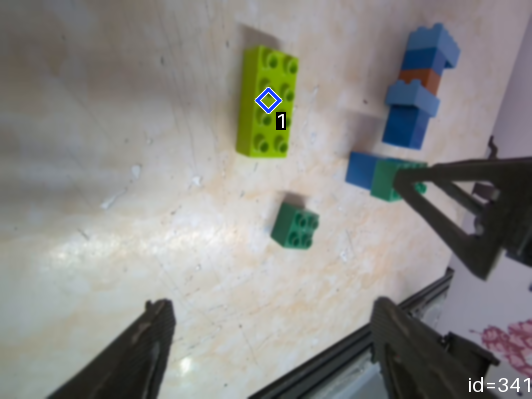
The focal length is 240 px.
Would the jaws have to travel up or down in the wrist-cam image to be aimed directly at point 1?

The answer is up.

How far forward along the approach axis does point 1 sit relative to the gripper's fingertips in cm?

9.2 cm.

